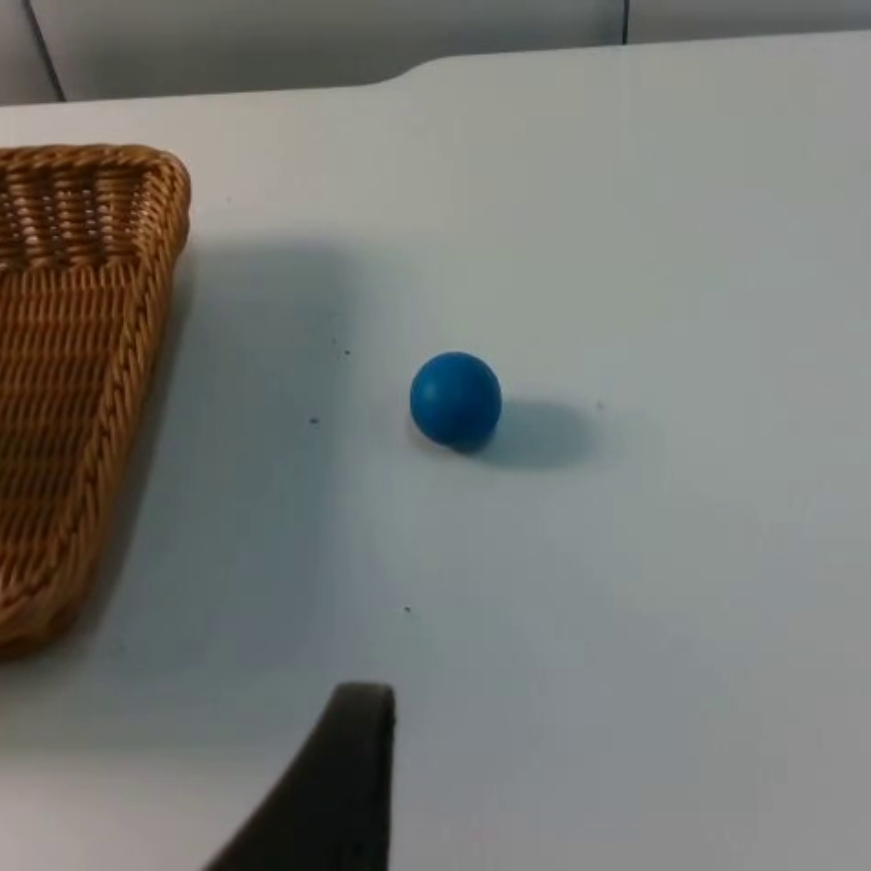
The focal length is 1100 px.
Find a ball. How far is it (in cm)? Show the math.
Pixel: (456, 401)
Endpoints: (456, 352), (456, 450)
Apparent size = 450 - 352 = 98 px
Actual size ≈ 4.2 cm
Depth = focal length * actual size / apparent size = 1100 * 4.2 / 98 = 47.1 cm
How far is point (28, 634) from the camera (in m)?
0.427
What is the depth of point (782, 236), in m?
0.568
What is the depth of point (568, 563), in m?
0.444
